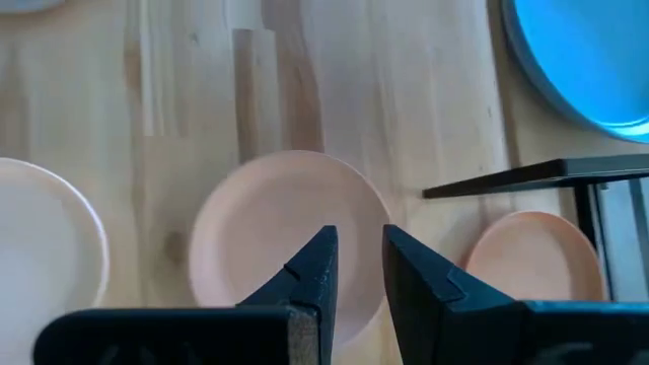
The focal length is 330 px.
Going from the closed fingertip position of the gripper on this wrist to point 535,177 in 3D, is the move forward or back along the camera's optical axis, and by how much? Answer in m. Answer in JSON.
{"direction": "forward", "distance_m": 0.105}

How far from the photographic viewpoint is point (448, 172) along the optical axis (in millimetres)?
382

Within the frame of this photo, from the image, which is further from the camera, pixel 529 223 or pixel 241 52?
pixel 529 223

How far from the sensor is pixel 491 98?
1.329ft

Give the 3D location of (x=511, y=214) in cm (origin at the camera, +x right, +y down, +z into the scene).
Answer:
(21.0, 3.6, 37.8)

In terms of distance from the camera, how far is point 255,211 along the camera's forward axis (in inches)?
12.98

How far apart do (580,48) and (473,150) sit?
6.16 inches

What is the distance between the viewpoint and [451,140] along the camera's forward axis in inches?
15.25

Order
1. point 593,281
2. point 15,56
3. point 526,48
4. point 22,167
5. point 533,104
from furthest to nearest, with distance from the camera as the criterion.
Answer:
point 593,281, point 15,56, point 22,167, point 533,104, point 526,48

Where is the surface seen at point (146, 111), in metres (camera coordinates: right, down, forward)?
(-0.179, -0.071, 0.318)

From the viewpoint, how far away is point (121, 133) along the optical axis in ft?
1.021

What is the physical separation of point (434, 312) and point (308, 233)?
10.99 inches

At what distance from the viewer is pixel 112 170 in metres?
0.306

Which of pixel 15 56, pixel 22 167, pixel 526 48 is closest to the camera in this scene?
pixel 526 48

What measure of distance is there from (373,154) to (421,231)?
10.1 cm

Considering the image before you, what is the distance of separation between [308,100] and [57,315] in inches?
11.98

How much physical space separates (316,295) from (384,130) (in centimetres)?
32.6

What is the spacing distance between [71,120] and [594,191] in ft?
1.907

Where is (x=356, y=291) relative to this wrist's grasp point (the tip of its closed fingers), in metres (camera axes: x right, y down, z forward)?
(0.017, 0.095, 0.235)

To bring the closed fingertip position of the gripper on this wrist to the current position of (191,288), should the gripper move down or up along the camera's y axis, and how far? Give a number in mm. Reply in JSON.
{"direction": "down", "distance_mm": 81}

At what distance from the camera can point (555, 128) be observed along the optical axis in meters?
0.234

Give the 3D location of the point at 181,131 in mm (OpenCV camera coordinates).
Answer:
(-147, -52, 323)

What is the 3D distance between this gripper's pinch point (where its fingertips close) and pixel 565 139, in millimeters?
209

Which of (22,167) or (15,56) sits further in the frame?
(15,56)

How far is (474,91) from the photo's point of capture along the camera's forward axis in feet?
1.315

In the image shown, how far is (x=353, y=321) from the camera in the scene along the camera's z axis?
0.340m

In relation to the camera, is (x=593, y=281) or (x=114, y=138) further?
(x=593, y=281)
